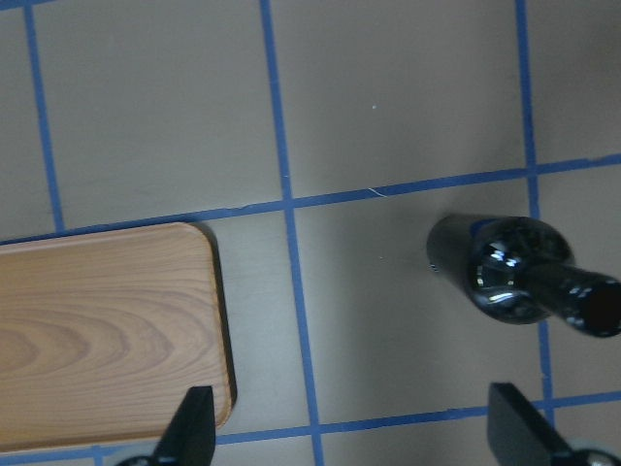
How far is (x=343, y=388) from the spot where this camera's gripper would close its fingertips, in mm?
332

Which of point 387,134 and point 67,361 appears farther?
point 67,361

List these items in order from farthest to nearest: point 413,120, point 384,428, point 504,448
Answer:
point 384,428 > point 413,120 > point 504,448

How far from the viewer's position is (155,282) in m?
0.472

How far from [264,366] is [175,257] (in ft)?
0.486

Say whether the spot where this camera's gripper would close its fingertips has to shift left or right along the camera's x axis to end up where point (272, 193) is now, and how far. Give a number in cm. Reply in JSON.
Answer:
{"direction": "left", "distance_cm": 5.5}

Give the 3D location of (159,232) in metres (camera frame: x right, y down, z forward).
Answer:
(-0.161, 0.000, 0.467)

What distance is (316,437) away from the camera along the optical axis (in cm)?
48.0

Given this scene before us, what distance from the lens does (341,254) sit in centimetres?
46.2

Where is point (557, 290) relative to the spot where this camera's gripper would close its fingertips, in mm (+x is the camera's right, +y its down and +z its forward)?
(110, -29, 64)

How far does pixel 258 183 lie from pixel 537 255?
0.906 ft

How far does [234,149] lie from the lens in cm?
45.8

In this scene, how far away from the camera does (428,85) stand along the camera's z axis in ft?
1.453

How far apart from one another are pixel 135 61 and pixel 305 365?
1.176ft

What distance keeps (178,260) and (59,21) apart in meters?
0.271

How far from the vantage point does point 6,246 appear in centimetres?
47.7

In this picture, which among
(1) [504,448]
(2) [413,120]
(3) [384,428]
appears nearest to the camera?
(1) [504,448]

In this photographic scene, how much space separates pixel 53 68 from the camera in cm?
46.0

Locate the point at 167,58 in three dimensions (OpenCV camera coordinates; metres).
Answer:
(-0.149, -0.175, 0.453)

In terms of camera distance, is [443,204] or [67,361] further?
[67,361]

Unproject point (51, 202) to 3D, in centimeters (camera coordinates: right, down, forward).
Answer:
(-27.7, -3.1, 47.2)

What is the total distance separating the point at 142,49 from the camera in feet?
1.488

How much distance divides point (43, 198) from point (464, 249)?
0.424 m

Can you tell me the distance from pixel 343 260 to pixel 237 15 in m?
0.268

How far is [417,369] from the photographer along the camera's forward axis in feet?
1.538

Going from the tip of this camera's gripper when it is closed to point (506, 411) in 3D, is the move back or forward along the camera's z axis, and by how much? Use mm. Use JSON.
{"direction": "back", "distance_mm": 28}

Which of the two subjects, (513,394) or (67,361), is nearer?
(513,394)
